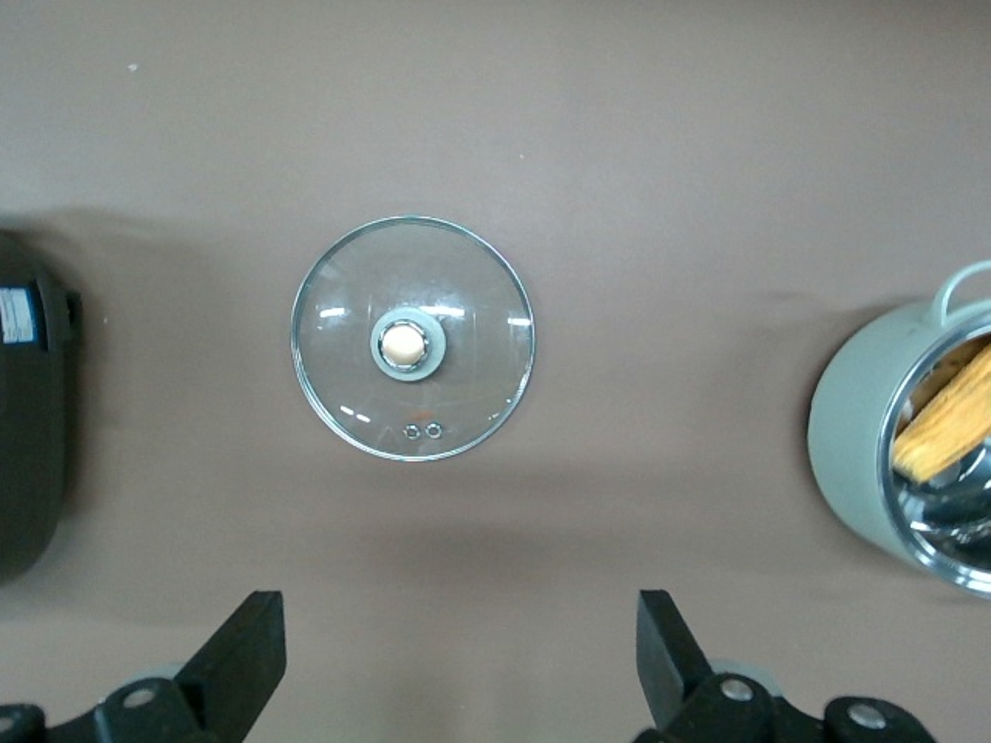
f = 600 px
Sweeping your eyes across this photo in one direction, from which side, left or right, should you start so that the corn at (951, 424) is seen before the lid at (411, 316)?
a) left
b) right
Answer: b)
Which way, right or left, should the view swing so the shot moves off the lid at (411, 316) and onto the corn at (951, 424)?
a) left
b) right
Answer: b)
